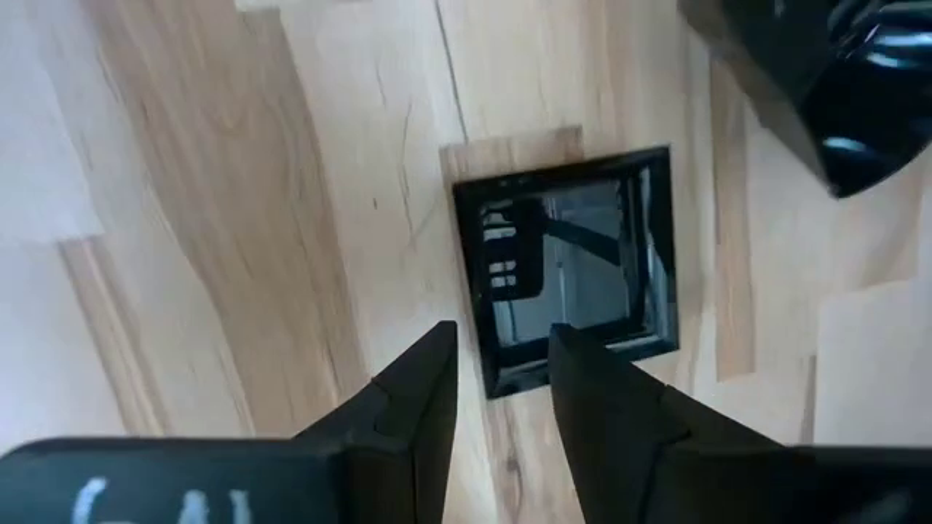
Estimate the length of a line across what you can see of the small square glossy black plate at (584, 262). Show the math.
Actual size ≈ 7.0 cm
Edge pixels: (468, 289), (674, 254)
Size in pixels = √((674 − 468)² + (289 − 254)²) = 209 px
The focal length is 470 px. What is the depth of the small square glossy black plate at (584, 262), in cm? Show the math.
Distance from the camera = focal length × actual size / size in pixels = 470 × 7.0 / 209 = 15.7 cm
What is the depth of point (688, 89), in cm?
14.8
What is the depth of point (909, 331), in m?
0.190
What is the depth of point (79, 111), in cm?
11.4
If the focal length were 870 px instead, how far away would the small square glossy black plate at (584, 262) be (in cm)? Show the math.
Distance from the camera = focal length × actual size / size in pixels = 870 × 7.0 / 209 = 29.1 cm
